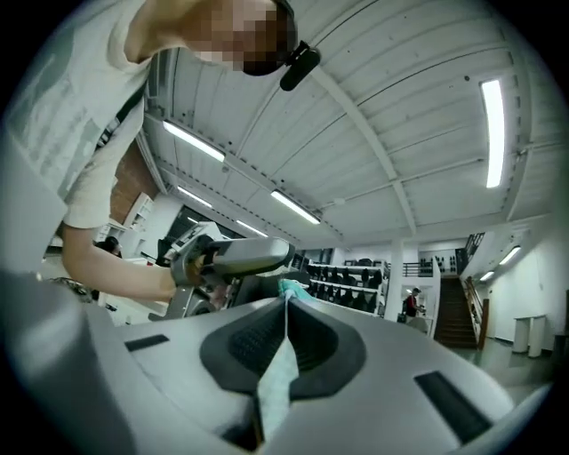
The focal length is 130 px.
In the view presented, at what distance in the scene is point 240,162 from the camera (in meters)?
2.394

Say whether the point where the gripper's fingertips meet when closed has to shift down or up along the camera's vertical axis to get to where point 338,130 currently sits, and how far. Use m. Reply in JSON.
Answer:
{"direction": "up", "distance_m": 1.334}

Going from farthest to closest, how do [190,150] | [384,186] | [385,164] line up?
1. [190,150]
2. [384,186]
3. [385,164]

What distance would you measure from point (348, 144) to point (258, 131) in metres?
1.322

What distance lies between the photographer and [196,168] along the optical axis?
299.6 cm

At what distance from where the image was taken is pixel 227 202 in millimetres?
4223

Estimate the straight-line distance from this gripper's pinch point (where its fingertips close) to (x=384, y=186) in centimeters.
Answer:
220.2

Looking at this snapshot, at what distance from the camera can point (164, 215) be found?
4407 millimetres

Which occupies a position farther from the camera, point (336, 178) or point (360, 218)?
point (360, 218)

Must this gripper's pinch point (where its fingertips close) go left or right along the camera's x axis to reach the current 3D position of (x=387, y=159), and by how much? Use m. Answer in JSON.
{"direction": "right", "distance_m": 1.240}

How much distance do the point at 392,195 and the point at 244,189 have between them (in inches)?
130.16

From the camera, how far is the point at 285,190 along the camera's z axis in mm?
2910

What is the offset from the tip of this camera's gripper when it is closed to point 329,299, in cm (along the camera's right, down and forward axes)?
(99.9, 154.9, 273.6)

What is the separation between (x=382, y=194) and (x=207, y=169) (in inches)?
152.97

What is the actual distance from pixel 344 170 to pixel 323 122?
2.699 ft

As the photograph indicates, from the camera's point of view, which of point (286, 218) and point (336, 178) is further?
point (286, 218)

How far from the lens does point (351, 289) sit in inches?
96.92

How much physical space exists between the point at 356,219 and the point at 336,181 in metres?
1.256

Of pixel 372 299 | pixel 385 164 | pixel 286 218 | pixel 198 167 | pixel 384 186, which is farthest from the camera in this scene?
pixel 286 218

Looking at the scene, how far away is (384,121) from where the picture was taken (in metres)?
1.071

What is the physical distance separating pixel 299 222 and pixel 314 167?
211.6cm

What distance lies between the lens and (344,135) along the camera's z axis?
4.744 feet

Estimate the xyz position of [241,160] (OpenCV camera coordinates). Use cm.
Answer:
(-89.2, -139.3, 240.6)

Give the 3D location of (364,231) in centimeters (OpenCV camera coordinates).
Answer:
(208.2, 1.7, 328.1)

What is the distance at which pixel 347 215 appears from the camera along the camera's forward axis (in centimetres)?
295.9

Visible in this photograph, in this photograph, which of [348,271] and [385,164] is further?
[348,271]

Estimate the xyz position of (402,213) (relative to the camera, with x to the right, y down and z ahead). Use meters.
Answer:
(2.325, -0.345, 2.205)
